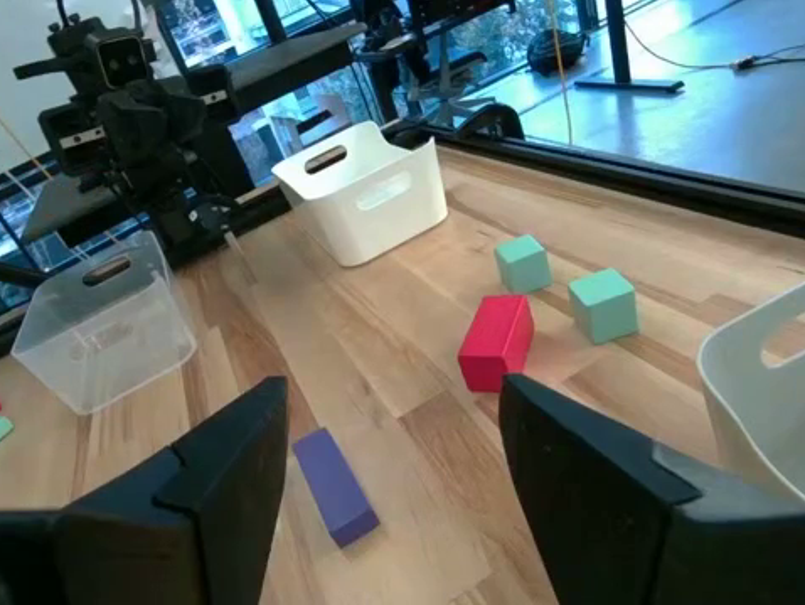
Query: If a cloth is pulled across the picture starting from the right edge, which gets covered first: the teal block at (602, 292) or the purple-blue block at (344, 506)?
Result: The teal block
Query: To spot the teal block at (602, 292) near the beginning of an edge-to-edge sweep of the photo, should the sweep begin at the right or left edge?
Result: Right
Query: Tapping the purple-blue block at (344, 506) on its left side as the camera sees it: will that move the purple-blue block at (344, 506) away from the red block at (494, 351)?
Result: No
